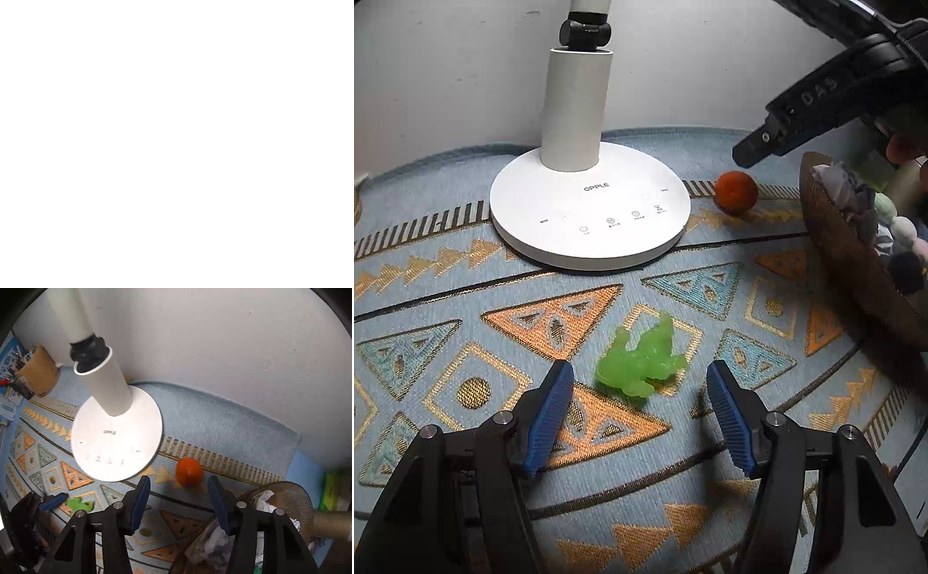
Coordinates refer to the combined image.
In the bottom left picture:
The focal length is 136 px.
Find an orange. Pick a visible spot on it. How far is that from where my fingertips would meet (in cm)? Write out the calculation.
Where the fingertips would meet: at (178, 481), depth ≈ 12.9 cm
Orange: at (189, 471), depth ≈ 16.1 cm
Forward = object depth - fingertip depth = 16.1 - 12.9 = 3.2 cm
Right of the fingertips ≈ 1.3 cm
Down from the fingertips ≈ -0.3 cm
Distance = sqrt(forward^2 + right^2 + down^2) = sqrt(3.2^2 + 1.3^2 + (-0.3)^2) = 3.5 cm
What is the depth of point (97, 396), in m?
0.132
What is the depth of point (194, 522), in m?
0.180
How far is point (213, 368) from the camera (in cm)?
14.4
